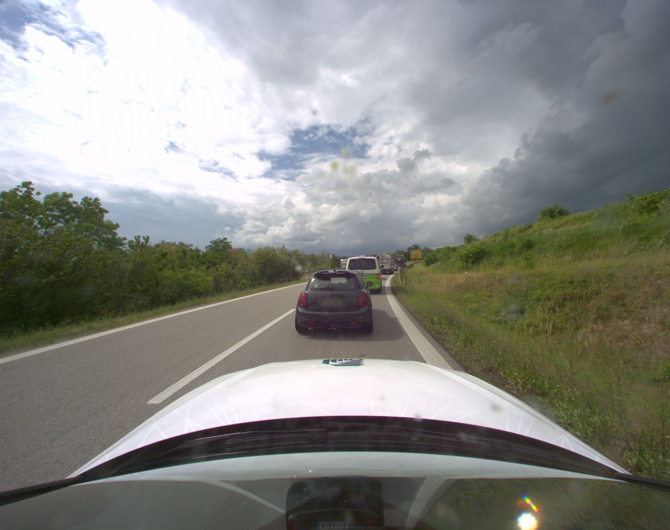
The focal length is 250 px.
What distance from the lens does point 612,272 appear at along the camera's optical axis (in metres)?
6.88

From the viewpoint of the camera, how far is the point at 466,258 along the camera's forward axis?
24031 mm

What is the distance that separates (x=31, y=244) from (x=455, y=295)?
55.6 feet

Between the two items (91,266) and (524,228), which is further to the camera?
(524,228)

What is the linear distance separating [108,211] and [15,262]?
10.2 metres

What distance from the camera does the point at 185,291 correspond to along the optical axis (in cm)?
1637

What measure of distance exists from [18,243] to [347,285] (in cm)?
1233

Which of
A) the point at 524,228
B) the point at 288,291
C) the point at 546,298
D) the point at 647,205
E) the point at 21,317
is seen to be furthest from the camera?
the point at 524,228

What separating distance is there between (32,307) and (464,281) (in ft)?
59.6

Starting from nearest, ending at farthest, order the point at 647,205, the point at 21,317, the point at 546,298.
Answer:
the point at 546,298 → the point at 21,317 → the point at 647,205

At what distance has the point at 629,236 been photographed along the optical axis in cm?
1245

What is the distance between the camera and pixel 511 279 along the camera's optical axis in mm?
10433

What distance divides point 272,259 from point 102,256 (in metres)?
16.8

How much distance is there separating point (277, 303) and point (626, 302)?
1011 cm

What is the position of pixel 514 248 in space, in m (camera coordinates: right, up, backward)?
(14.53, 1.25, -20.88)

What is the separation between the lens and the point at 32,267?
342 inches

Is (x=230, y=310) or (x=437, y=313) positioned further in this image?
(x=230, y=310)

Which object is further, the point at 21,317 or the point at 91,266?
the point at 91,266

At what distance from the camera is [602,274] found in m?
6.97

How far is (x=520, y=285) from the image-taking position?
9.50m

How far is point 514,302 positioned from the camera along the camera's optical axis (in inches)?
310

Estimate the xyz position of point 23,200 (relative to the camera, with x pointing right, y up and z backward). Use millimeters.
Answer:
(-18265, 3567, -14478)

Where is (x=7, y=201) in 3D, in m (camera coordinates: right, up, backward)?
(-18.83, 3.47, -14.22)
